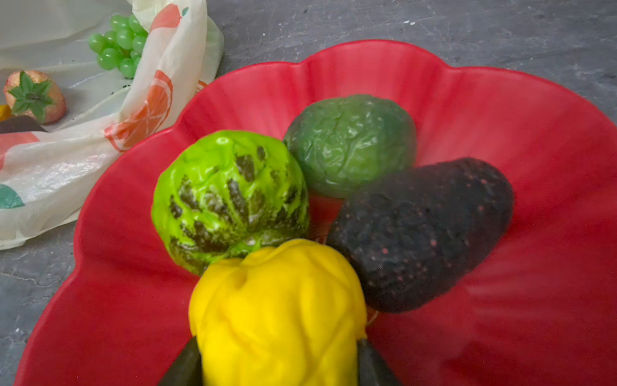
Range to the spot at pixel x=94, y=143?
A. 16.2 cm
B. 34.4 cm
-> A
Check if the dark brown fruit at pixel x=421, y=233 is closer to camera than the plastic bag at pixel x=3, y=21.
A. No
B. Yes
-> B
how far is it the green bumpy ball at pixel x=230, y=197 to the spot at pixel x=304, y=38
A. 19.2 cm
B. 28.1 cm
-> B
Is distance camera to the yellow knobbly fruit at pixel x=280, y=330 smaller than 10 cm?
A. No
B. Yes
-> B
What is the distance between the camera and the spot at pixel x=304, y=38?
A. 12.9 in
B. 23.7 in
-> A
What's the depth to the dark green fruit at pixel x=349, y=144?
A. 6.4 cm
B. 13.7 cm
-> B
